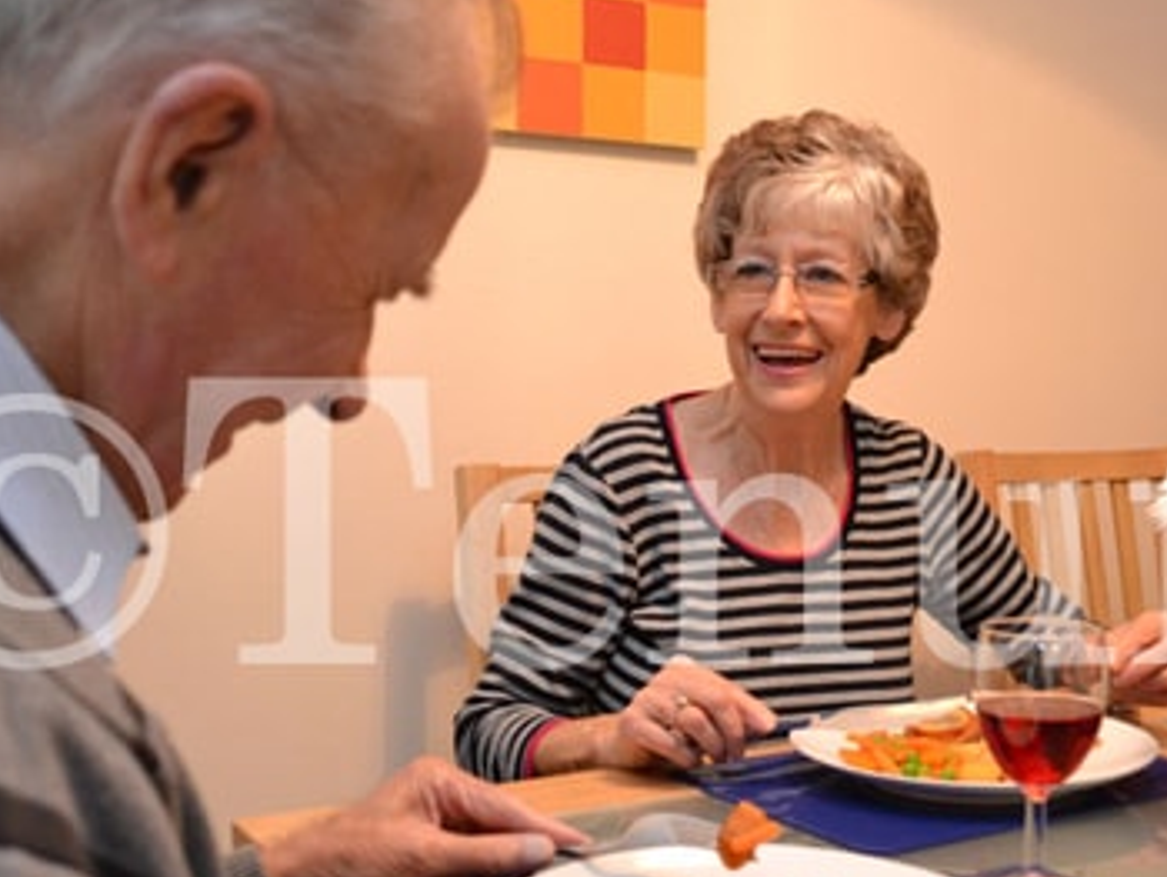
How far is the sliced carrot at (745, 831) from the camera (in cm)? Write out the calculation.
Endpoints: (720, 860), (768, 813)
Physical span ≈ 4.3 cm
Span in pixels = √((768 − 720)² + (860 − 813)²) = 67 px
Focal length ≈ 1480 px
Distance = focal length × physical span / span in pixels = 1480 × 4.3 / 67 = 95.0 cm
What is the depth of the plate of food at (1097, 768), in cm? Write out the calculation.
Endpoints: (789, 736), (1154, 761)
Physical span ≈ 29.9 cm
Span in pixels = √((1154 − 789)² + (761 − 736)²) = 366 px
Distance = focal length × physical span / span in pixels = 1480 × 29.9 / 366 = 120.9 cm
